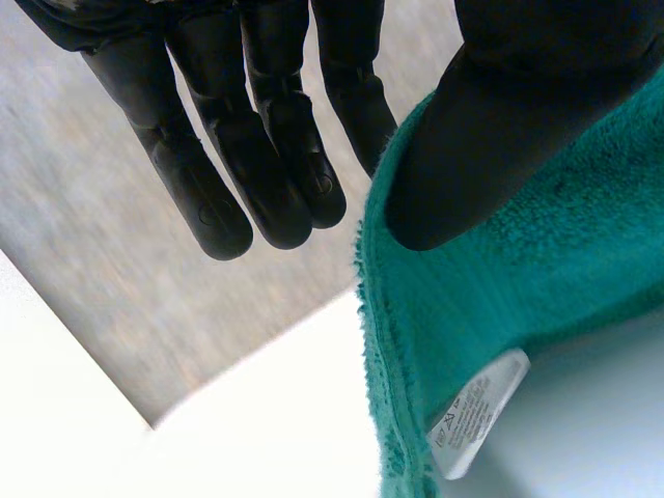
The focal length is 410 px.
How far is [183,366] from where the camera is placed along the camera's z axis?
0.625m

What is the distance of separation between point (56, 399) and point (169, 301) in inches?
7.21

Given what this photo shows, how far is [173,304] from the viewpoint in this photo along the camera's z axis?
0.608 m

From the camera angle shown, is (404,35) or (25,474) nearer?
(25,474)

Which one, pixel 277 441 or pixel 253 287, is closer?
pixel 277 441

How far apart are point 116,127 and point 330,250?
1.144 ft

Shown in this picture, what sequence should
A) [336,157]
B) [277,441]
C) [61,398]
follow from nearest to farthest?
[277,441], [61,398], [336,157]

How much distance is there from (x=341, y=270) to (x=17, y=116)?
49.4 centimetres

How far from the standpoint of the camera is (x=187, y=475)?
1.389 feet

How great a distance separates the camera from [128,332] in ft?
1.984

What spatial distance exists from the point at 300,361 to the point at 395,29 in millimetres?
493

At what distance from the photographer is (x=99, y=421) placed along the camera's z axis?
524mm

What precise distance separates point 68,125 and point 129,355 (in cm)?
33.9

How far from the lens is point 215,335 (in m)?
0.625

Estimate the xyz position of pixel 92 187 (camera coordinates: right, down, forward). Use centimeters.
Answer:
(-33.7, -9.2, 56.7)

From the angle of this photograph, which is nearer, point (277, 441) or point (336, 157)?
point (277, 441)

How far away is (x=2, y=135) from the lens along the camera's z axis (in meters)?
0.540

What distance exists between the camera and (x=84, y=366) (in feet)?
1.842

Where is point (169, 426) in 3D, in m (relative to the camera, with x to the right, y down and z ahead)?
(-0.232, 0.249, 0.575)

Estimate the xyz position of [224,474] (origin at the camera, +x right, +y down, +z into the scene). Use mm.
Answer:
(-103, 211, 384)

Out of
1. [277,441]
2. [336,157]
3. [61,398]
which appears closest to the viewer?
[277,441]

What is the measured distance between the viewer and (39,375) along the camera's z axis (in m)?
0.486

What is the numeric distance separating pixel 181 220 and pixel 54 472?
0.332 m
